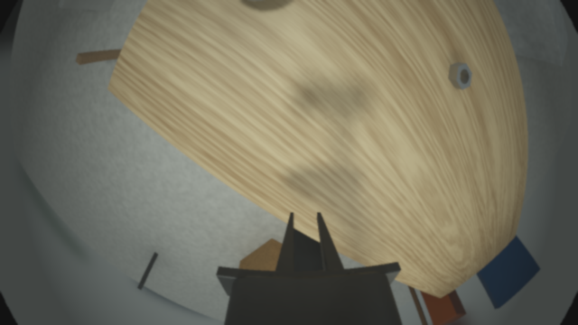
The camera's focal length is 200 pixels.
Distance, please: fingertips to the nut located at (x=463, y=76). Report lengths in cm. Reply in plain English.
The separation between the fingertips and the nut located at (x=463, y=76) measures 27.4 centimeters.
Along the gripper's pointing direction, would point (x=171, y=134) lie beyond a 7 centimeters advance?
Yes
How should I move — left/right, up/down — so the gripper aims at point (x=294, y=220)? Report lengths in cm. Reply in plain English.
To center point (x=294, y=220) on the tool axis, the gripper moves 0.4 centimeters to the left and 11.7 centimeters down.
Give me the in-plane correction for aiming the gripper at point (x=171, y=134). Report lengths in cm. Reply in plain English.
Aiming the tool tip at point (x=171, y=134) without moving forward requires 16.3 centimeters to the left and 2.4 centimeters up.
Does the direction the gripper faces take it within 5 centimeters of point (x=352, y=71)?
No
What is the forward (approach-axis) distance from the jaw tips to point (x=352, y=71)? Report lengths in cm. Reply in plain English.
The axial distance from the jaws to point (x=352, y=71) is 11.2 centimeters.
